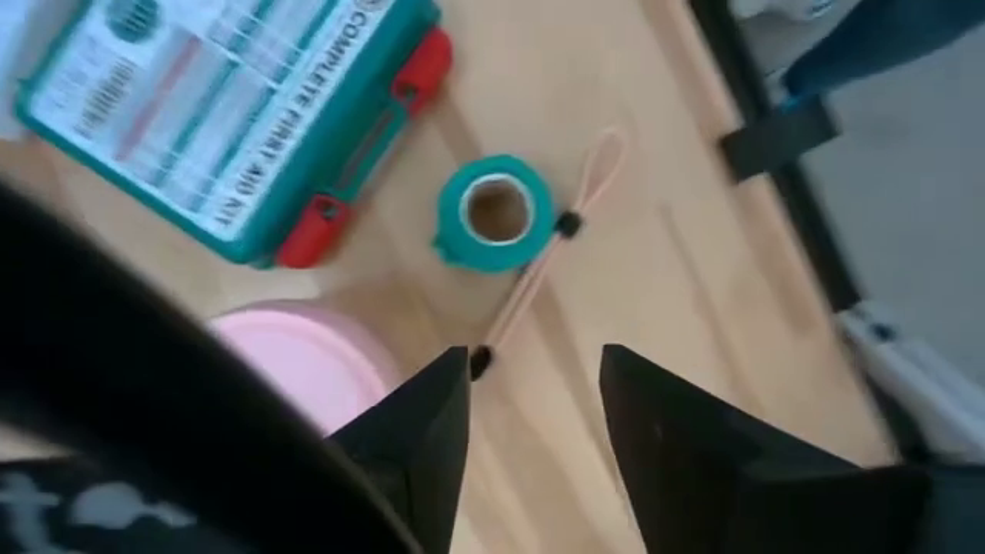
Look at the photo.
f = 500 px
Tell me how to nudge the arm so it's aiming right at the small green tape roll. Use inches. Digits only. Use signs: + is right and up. [-0.5, 0.9]
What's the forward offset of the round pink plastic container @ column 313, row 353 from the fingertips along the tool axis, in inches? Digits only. 2.2
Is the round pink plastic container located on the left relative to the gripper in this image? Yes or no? Yes.
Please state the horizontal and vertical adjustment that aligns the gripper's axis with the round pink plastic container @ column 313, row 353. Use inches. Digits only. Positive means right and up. [-2.9, -1.0]
